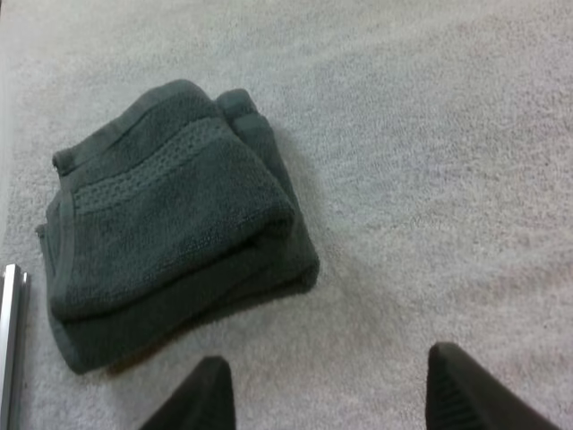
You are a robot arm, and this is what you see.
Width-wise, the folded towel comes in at 16.1 cm.
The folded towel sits 31.8 cm from the camera.
